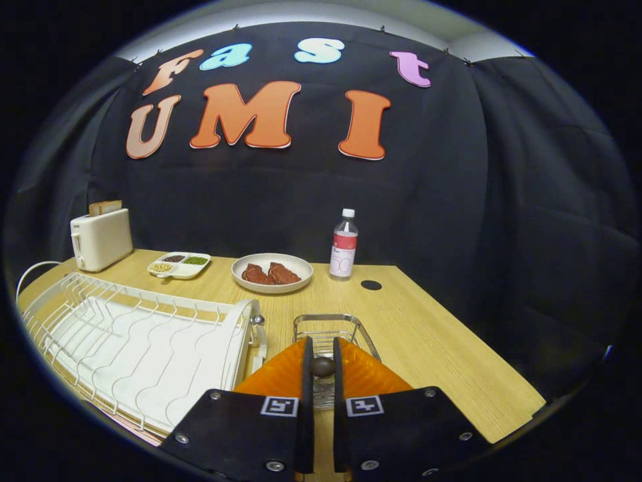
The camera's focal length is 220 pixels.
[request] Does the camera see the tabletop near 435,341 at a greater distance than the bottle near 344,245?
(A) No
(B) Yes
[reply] (A) No
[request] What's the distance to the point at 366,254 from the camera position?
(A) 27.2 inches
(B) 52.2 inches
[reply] (A) 27.2 inches
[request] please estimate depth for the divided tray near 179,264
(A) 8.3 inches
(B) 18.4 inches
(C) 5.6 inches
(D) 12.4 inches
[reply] (B) 18.4 inches
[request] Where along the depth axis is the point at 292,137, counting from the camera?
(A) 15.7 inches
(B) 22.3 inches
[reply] (B) 22.3 inches
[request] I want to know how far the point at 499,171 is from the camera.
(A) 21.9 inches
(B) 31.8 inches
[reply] (A) 21.9 inches
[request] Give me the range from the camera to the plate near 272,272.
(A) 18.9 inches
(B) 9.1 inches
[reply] (A) 18.9 inches
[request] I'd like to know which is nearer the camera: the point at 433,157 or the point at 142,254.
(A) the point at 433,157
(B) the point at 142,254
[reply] (B) the point at 142,254
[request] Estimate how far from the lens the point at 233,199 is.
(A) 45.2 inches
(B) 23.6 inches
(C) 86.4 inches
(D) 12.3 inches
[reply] (B) 23.6 inches
